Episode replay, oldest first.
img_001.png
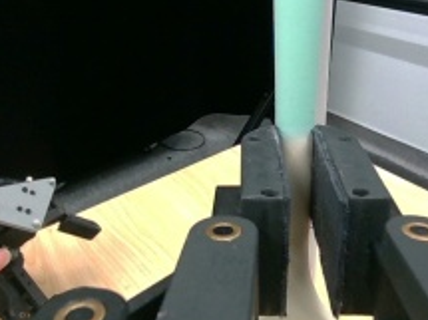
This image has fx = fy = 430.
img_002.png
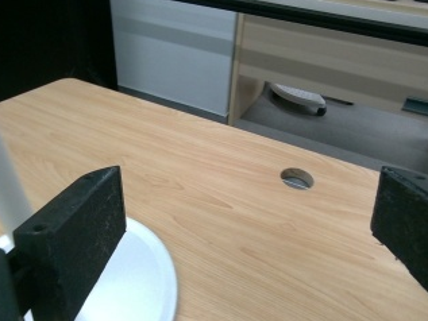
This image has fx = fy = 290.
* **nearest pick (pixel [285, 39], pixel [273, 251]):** Pixel [273, 251]
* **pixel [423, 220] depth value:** 0.07 m
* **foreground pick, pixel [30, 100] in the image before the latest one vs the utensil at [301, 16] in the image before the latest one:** The utensil at [301, 16] in the image before the latest one
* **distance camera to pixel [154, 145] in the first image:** 1.96 m
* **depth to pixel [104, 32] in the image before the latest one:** 1.48 m
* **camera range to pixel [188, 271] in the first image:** 0.06 m
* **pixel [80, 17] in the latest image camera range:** 1.36 m
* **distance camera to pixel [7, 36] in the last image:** 1.40 m
